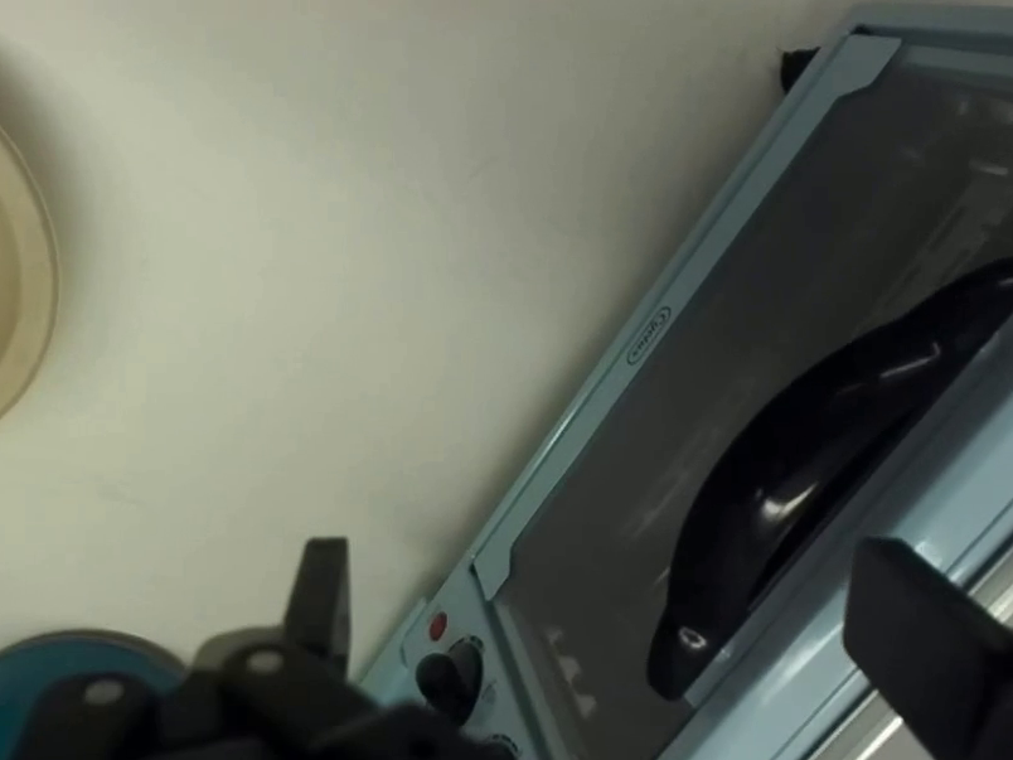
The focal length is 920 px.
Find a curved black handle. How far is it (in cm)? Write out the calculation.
Location: (825, 430)
Edges: (659, 623), (958, 278)
Span in pixels = sqrt((958 - 659)^2 + (623 - 278)^2) = 457 px
Physical span: about 11.2 cm
Depth = focal length * physical span / span in pixels = 920 * 11.2 / 457 = 22.5 cm
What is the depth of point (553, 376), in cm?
41.3
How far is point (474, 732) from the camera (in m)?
0.359
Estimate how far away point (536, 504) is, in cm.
39.0
